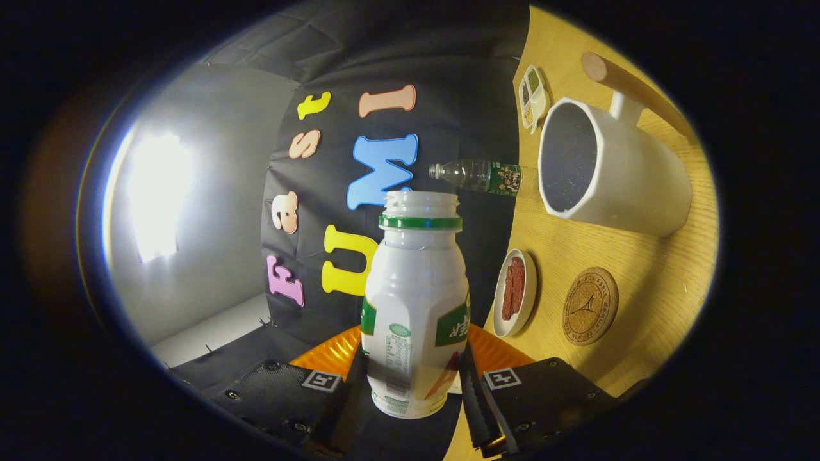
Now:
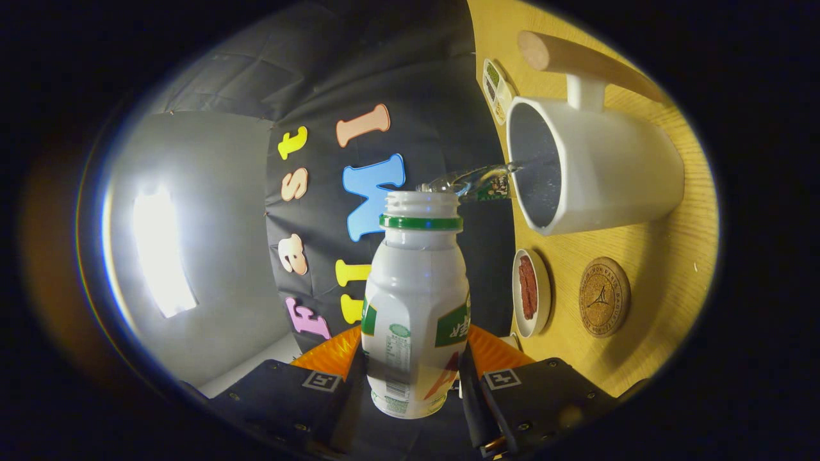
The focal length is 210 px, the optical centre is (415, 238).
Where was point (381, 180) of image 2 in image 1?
[392, 156]
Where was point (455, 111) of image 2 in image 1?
[484, 105]
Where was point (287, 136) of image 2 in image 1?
[309, 98]
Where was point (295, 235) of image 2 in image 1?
[292, 193]
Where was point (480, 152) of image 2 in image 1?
[494, 149]
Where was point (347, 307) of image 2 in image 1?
[327, 275]
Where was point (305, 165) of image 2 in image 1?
[320, 128]
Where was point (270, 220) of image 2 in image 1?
[270, 174]
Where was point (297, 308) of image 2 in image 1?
[276, 268]
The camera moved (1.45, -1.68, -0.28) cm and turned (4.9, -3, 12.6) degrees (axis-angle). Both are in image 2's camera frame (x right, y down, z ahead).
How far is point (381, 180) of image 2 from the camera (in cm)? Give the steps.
Same point in image 1: (392, 156)
Lens distortion: too large to triangulate
Depth ≈ 76.7 cm
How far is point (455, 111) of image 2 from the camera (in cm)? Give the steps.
Same point in image 1: (484, 105)
Lens distortion: too large to triangulate
Depth ≈ 63.7 cm
